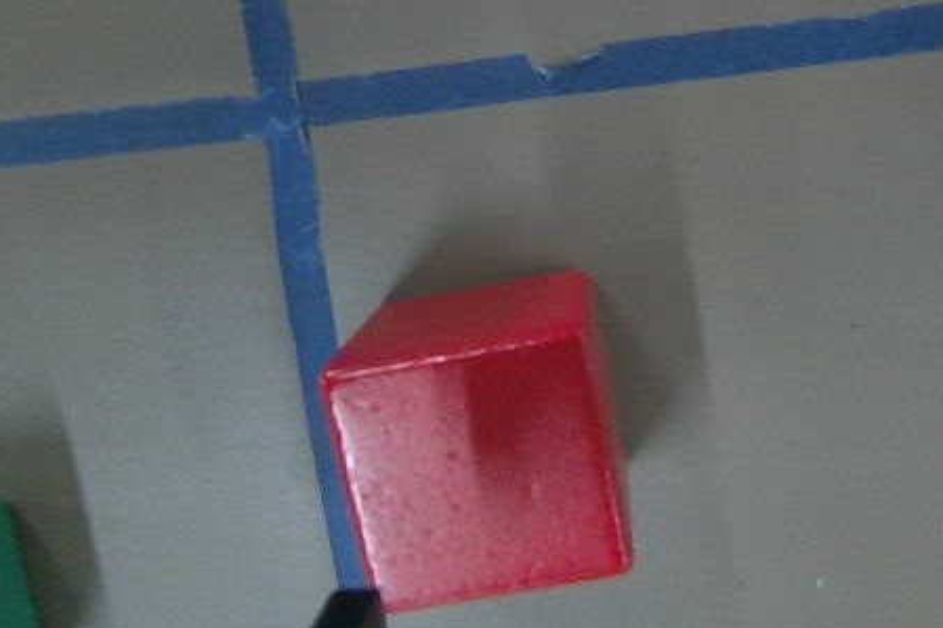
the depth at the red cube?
approx. 6.9 inches
